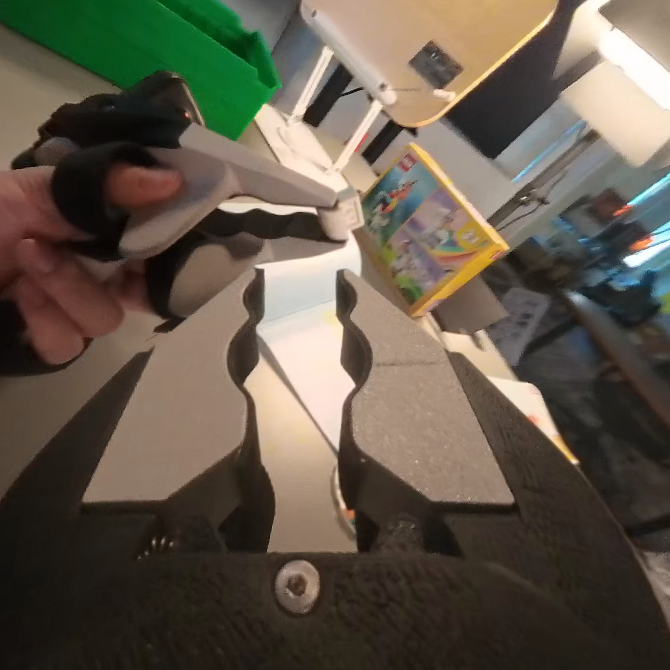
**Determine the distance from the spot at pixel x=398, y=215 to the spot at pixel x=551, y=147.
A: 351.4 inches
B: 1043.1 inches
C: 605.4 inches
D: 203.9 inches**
D

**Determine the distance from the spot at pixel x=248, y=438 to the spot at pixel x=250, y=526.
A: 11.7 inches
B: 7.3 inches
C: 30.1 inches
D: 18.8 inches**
B

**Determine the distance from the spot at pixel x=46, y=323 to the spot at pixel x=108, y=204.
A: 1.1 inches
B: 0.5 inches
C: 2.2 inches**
C

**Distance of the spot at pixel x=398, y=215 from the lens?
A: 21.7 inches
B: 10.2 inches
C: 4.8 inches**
A

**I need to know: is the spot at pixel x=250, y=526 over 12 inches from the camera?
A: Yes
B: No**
B

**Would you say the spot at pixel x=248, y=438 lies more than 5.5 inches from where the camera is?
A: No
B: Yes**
A

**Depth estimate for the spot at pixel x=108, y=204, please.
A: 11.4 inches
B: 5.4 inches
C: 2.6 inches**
B

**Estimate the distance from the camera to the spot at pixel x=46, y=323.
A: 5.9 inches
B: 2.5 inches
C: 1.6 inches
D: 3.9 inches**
A

